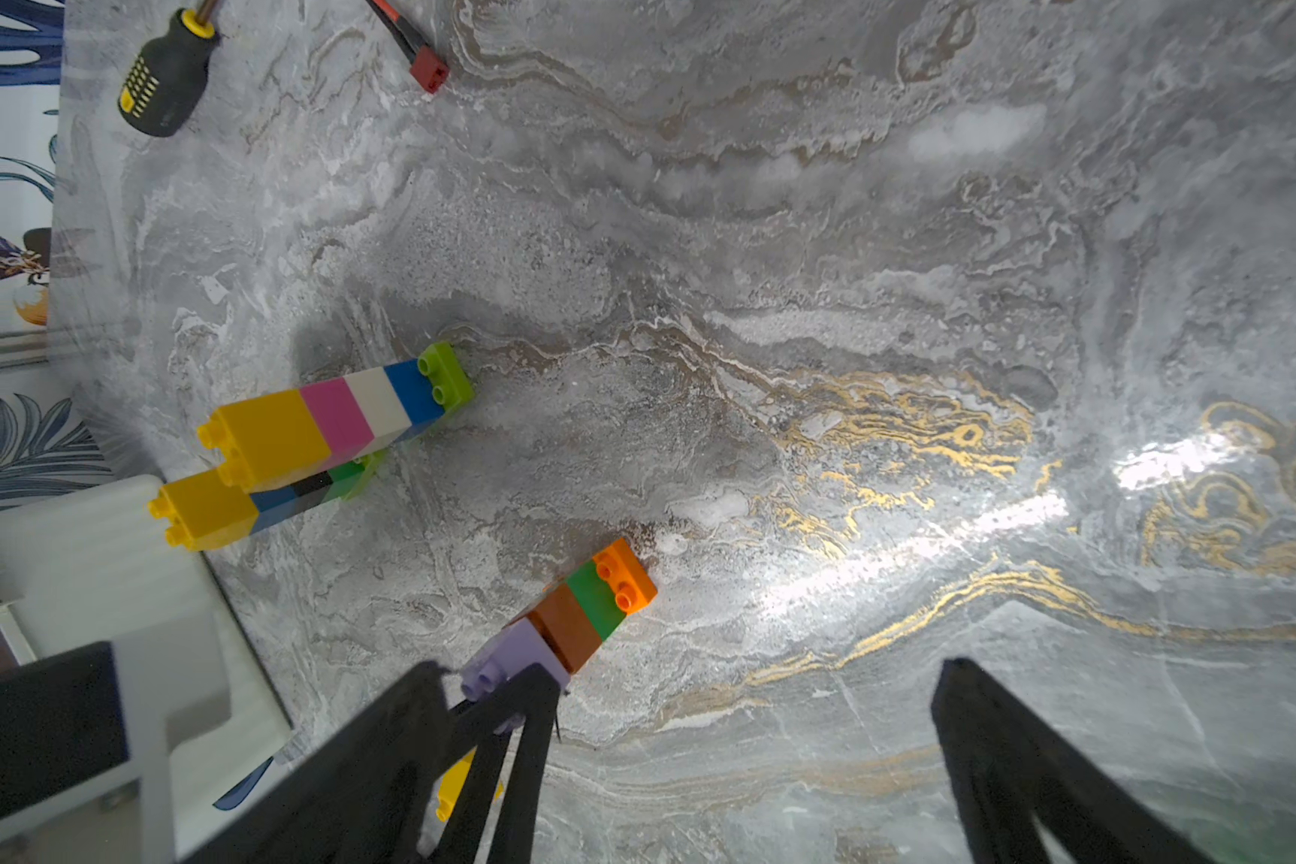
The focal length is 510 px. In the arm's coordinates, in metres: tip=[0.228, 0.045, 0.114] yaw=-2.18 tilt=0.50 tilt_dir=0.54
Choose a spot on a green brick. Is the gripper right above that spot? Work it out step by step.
Green brick: at (588, 587)
Spot straight below the gripper: (832, 476)
Error right in the image: about -0.104 m
Error up in the image: about -0.065 m
Image right, in the arm's axes = (cos(yaw), sin(yaw)) = (cos(-2.18), sin(-2.18)) = (-0.572, -0.820)
Image up, in the arm's axes = (-sin(yaw), cos(yaw)) = (0.820, -0.572)
Move = error right * image right + error up * image up = -0.104 * (-0.572, -0.820) + (-0.065) * (0.820, -0.572) = (0.006, 0.122) m
Goal = tip + move = (0.228, 0.045) + (0.006, 0.122) = (0.234, 0.167) m
Distance to move = sqrt(0.006^2 + 0.122^2) = 0.122 m
Lined up (within 0.02 m)? 0.122 >= 0.02, so no
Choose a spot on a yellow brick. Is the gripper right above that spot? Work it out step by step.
Yellow brick: at (267, 436)
Spot straight below the gripper: (832, 476)
Error right in the image: about -0.213 m
Error up in the image: about 0.006 m
Image right, in the arm's axes = (cos(yaw), sin(yaw)) = (cos(-2.18), sin(-2.18)) = (-0.572, -0.820)
Image up, in the arm's axes = (-sin(yaw), cos(yaw)) = (0.820, -0.572)
Move = error right * image right + error up * image up = -0.213 * (-0.572, -0.820) + 0.006 * (0.820, -0.572) = (0.127, 0.171) m
Goal = tip + move = (0.228, 0.045) + (0.127, 0.171) = (0.355, 0.216) m
Distance to move = sqrt(0.127^2 + 0.171^2) = 0.213 m
Lined up (within 0.02 m)? 0.213 >= 0.02, so no
